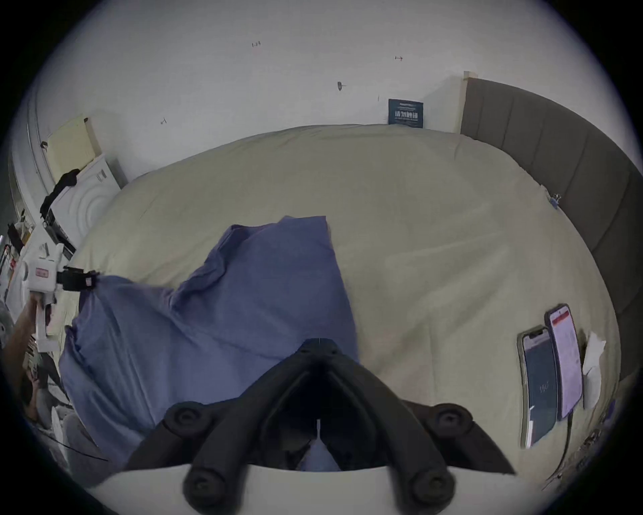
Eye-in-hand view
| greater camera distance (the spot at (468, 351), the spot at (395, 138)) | the spot at (395, 138) |
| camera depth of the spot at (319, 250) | 0.216 meters |
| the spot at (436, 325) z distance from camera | 0.157 meters |
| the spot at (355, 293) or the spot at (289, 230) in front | the spot at (355, 293) |
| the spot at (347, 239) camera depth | 0.235 meters |
